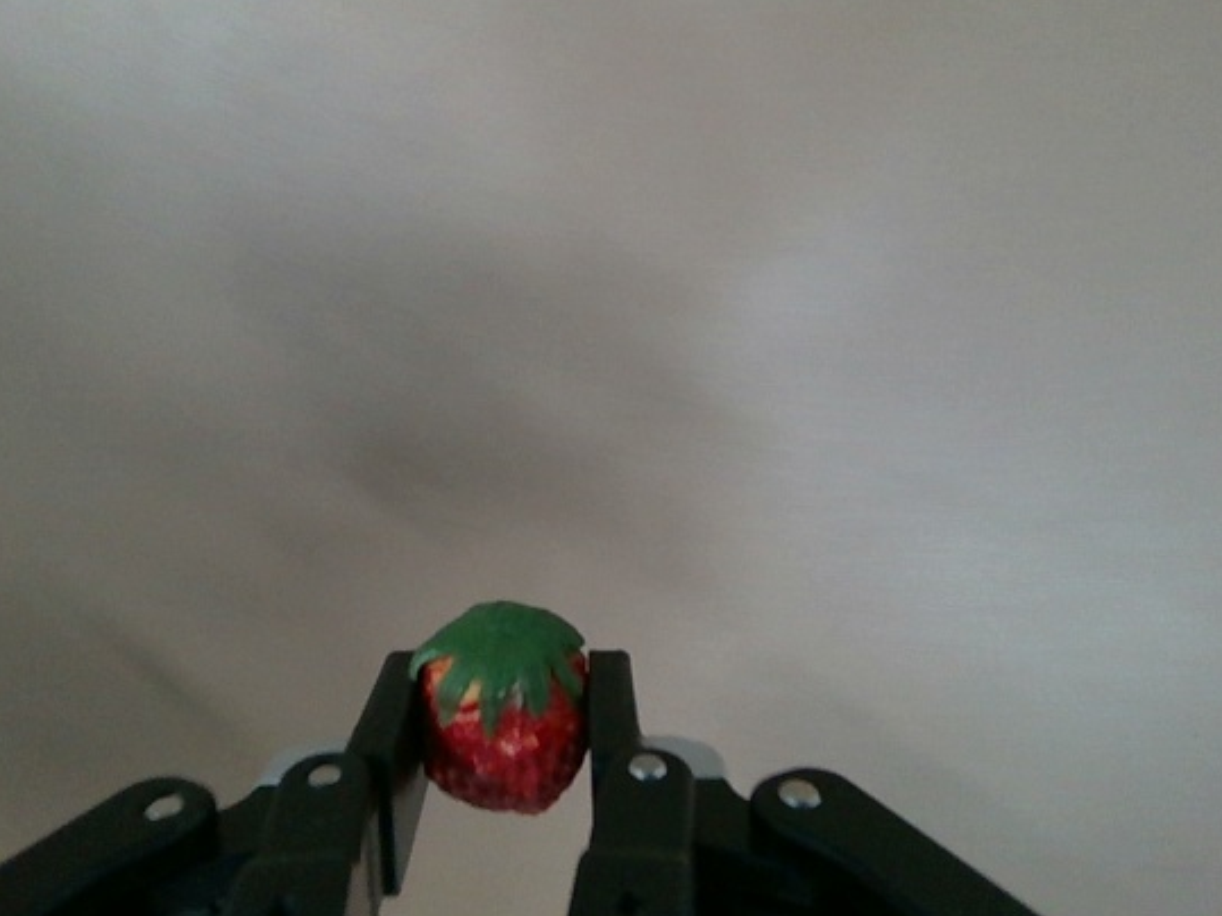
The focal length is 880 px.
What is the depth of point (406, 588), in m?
0.287
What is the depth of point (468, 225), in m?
0.281
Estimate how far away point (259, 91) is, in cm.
28.8
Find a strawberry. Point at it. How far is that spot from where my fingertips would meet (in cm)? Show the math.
Where the fingertips would meet: pixel (507, 697), depth ≈ 16.4 cm
Strawberry: pixel (502, 669), depth ≈ 14.2 cm
Forward = object depth − fingertip depth = 14.2 − 16.4 = -2.2 cm
Right of the fingertips ≈ 0.1 cm
Down from the fingertips ≈ -1.2 cm
Straight-line distance = √(forward² + right² + down²) = √((-2.2)² + 0.1² + (-1.2)²) = 2.5 cm
